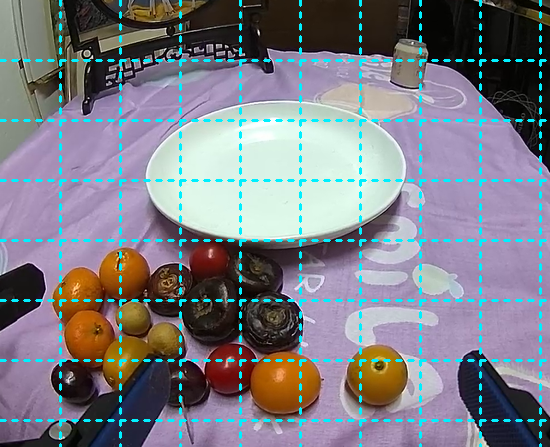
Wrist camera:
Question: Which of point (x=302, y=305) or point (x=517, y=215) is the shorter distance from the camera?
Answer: That would be point (x=302, y=305).

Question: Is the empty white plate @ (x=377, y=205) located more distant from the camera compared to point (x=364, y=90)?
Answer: No.

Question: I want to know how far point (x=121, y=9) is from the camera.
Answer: 529 millimetres from the camera.

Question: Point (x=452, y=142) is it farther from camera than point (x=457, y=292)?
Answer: Yes.

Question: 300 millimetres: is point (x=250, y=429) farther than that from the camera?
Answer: No.

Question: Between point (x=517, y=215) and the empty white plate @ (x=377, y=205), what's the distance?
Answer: Looks like 170 millimetres.

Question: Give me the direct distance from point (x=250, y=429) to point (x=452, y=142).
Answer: I'd say 411 millimetres.

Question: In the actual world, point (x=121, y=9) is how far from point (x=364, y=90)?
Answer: Looks like 493 millimetres.

